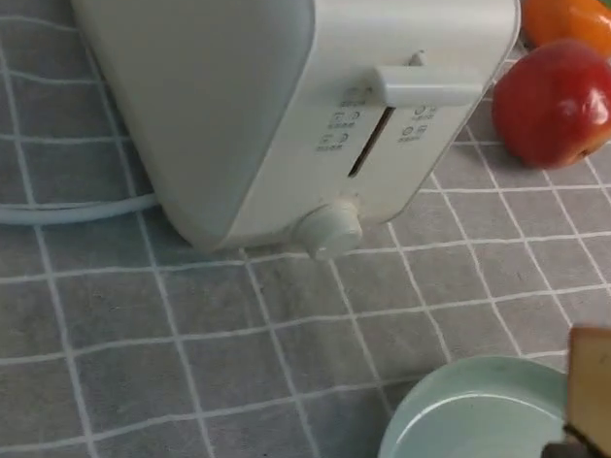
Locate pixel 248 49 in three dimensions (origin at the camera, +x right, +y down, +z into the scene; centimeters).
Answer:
(-2.2, -6.9, 34.7)

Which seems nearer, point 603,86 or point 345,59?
point 345,59

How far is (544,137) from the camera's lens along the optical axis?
1.782ft

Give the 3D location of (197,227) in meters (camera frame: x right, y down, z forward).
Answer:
(-0.049, -0.001, 0.403)

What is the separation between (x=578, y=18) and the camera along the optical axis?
0.621 meters

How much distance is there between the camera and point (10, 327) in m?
0.374

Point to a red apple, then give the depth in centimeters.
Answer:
(555,103), 53.3 centimeters

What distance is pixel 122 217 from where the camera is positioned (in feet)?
1.409

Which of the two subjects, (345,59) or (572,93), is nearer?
(345,59)

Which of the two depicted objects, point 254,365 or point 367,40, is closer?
point 367,40

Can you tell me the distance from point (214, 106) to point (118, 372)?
123 millimetres

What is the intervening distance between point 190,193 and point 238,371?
0.286 ft

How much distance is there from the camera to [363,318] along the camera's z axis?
463mm

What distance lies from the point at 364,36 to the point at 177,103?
0.096 metres

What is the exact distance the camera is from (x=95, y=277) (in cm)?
40.6

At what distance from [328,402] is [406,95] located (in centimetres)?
16.0

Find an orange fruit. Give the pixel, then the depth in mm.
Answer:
(580, 5), 619 mm

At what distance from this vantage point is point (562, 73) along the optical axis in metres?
0.535

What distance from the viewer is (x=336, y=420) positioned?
0.417 meters
